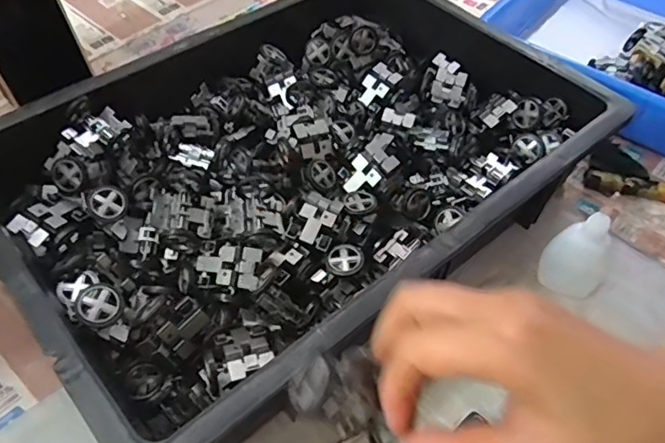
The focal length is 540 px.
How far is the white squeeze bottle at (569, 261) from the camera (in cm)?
41.0
